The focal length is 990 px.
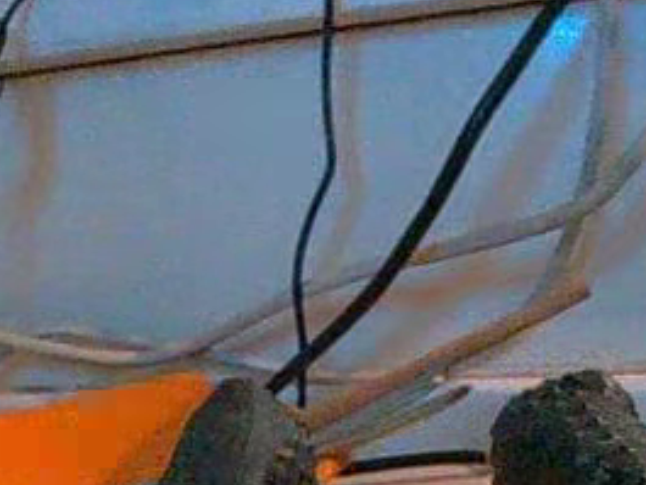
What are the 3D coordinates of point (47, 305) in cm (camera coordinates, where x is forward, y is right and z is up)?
(48.0, -13.4, -3.1)

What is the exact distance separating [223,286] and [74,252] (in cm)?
7.9

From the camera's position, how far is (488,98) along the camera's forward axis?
0.34 m

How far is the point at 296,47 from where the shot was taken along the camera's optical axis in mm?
420

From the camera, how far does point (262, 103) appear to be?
427 millimetres

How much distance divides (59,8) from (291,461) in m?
0.39

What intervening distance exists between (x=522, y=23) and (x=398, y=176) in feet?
0.25

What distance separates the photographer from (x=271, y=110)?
0.43 m

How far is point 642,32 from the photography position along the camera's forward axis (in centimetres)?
37.5

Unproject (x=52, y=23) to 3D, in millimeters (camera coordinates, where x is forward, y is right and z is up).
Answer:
(448, -119, 96)

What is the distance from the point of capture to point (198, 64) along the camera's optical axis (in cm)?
43.6

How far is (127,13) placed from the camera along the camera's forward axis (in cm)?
43.6

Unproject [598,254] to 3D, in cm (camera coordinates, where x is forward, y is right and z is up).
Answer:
(39.6, 11.2, -0.5)

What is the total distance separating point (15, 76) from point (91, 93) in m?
0.04

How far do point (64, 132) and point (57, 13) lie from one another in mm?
53

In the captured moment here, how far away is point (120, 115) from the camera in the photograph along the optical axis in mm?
452

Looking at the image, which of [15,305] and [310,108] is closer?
[310,108]

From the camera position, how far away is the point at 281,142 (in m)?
0.43
